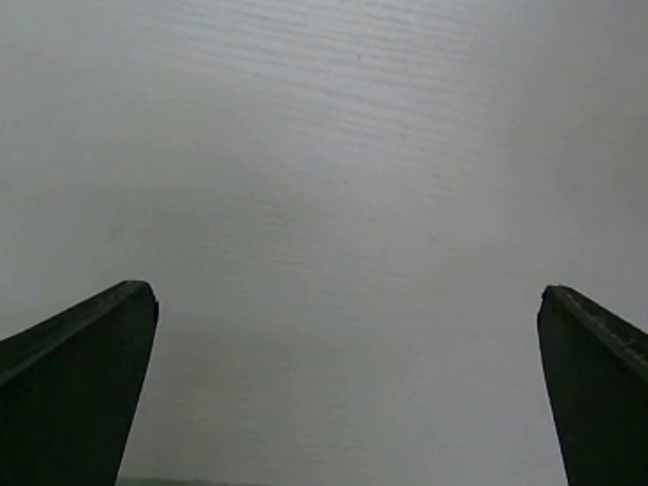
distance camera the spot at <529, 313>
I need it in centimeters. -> 35.0
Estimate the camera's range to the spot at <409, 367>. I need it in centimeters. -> 34.7
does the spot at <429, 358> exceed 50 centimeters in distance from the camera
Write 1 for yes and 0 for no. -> 0
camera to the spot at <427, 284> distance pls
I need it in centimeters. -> 34.0
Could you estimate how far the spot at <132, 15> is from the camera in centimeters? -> 30.1
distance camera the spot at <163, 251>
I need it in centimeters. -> 32.1
